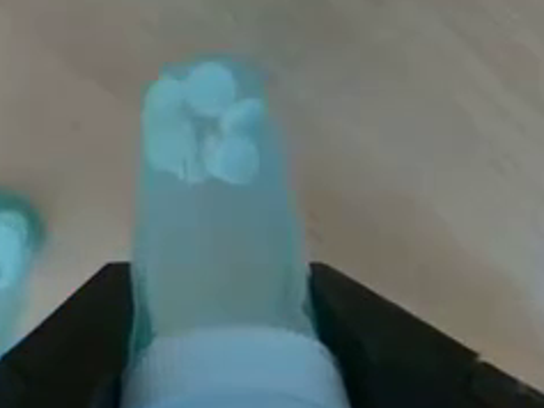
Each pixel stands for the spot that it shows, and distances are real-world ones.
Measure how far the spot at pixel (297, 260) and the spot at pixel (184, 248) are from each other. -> 16 mm
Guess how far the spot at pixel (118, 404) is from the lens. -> 78 mm
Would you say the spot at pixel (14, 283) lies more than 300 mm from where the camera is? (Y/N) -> N
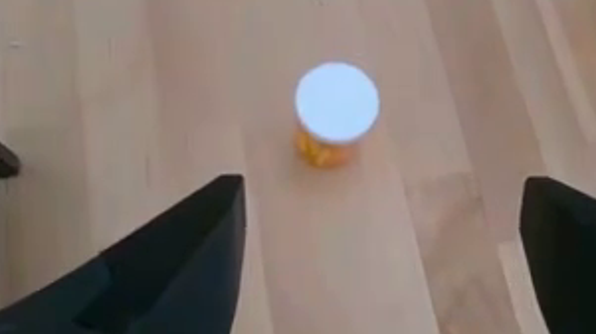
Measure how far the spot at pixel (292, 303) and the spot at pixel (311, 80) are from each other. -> 129 mm
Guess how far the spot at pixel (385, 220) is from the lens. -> 394 mm
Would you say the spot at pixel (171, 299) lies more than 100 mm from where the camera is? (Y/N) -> N
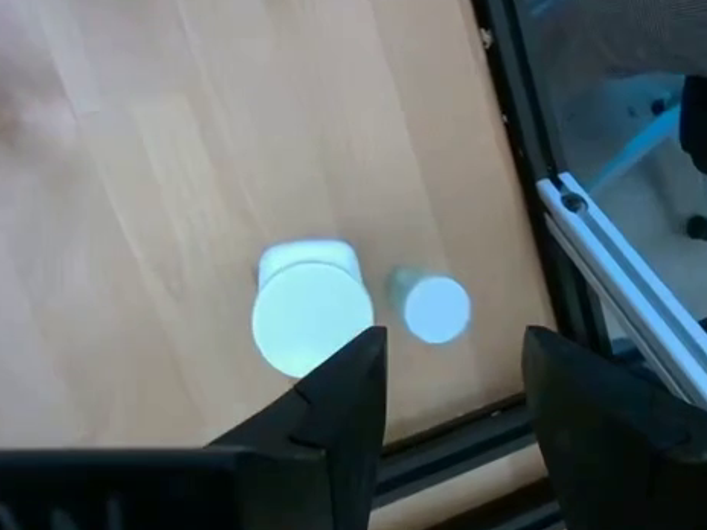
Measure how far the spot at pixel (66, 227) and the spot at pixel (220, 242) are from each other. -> 66 mm
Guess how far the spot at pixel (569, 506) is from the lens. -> 76 mm
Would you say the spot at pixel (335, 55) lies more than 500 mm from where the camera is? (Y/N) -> N
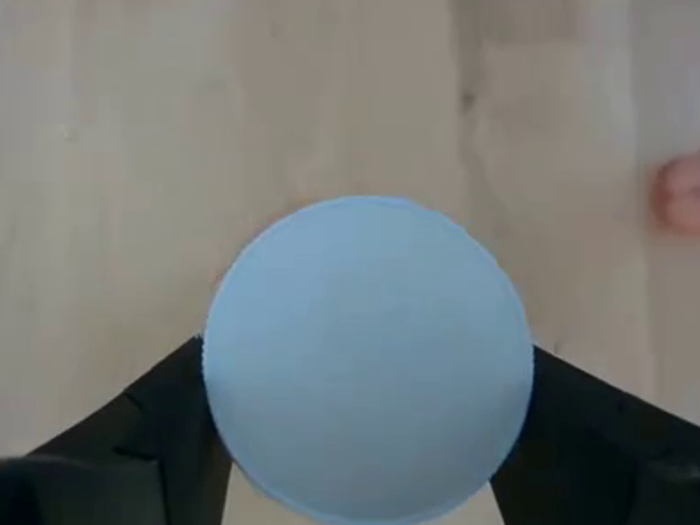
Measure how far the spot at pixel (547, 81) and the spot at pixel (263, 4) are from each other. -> 78 mm
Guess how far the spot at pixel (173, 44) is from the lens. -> 146 mm
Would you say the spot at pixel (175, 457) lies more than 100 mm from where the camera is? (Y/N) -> N
